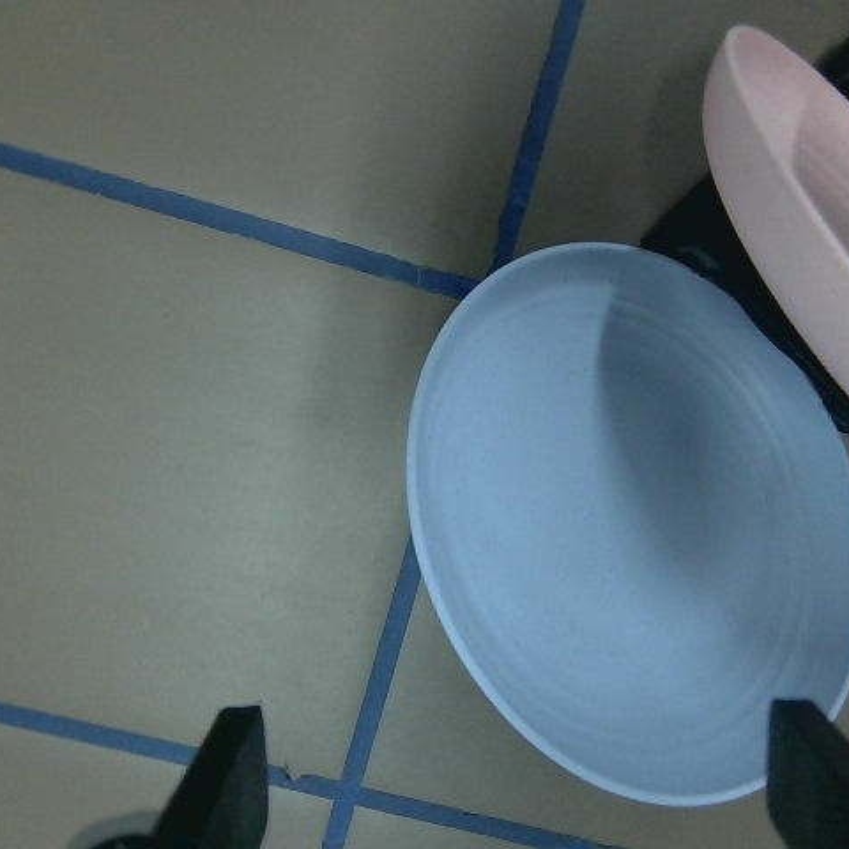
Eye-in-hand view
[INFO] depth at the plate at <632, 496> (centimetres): 33.8
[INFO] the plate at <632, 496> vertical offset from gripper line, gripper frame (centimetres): up: 0.9
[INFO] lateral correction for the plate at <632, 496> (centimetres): right: 6.2
